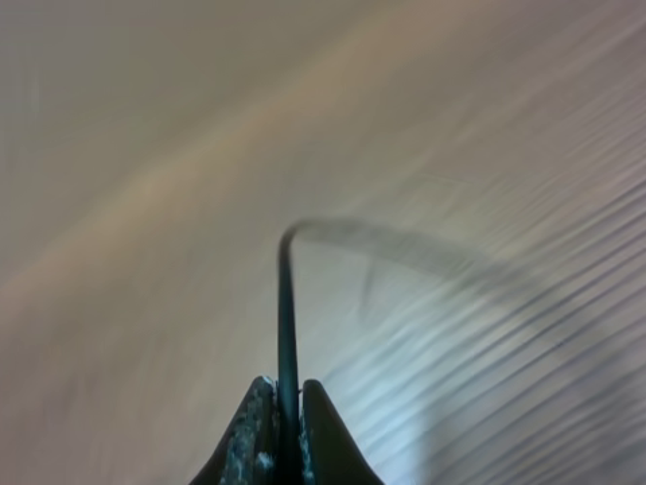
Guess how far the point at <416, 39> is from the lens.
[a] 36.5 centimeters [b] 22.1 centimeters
[a] 36.5 centimeters
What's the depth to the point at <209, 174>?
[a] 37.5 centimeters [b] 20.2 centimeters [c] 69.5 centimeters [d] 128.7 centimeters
[a] 37.5 centimeters
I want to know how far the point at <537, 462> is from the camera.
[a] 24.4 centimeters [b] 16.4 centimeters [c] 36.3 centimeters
[a] 24.4 centimeters
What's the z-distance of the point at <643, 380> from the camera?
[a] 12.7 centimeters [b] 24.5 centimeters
[b] 24.5 centimeters
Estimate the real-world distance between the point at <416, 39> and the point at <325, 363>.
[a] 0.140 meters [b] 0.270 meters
[b] 0.270 meters
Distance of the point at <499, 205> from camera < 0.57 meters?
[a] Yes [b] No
[a] Yes
